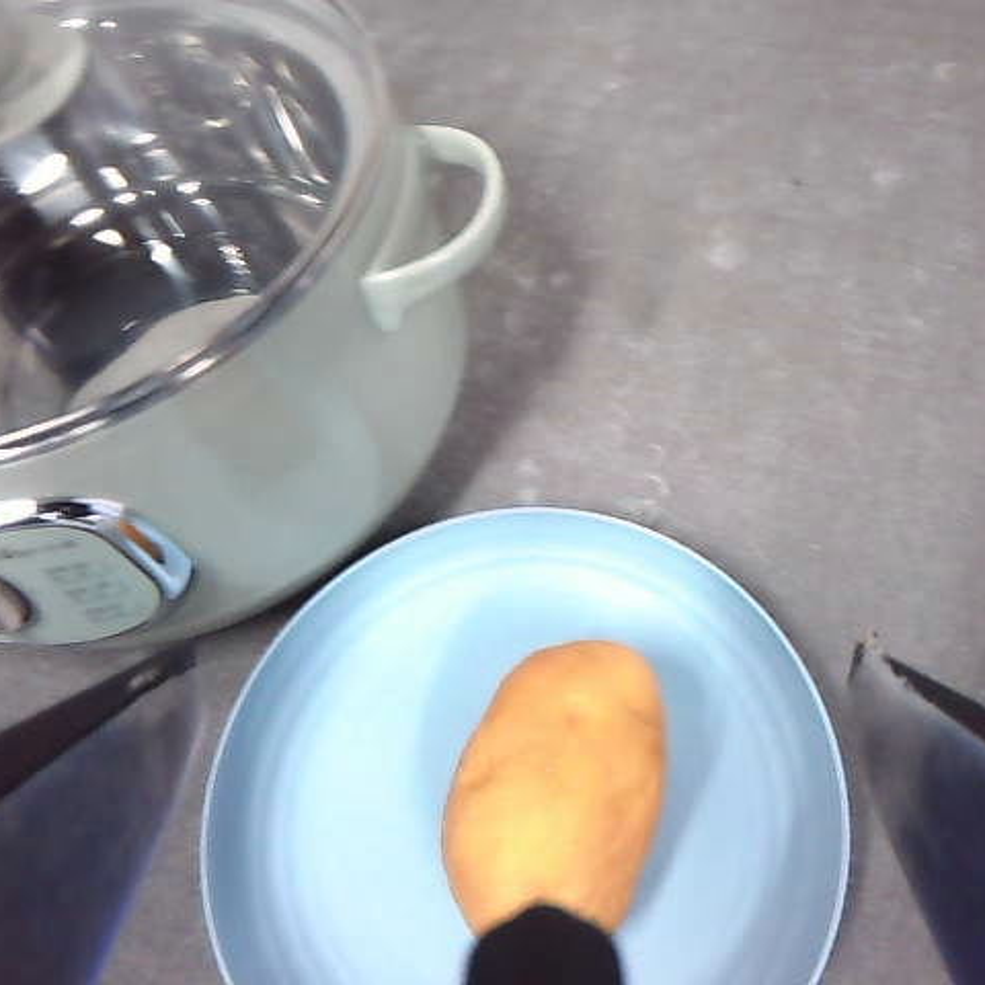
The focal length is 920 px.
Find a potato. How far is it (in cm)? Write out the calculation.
Pixel: (559, 780)
Edge pixels: (555, 645), (555, 903)
Size in the image = 903 - 645 = 258 px
True size ≈ 7.2 cm
Distance from the camera = focal length · true size / size in the image = 920 · 7.2 / 258 = 25.7 cm
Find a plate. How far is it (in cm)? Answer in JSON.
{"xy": [347, 739], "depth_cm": 32.5}
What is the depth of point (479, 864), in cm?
25.2
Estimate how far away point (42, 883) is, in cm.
6.2
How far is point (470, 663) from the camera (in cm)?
33.4
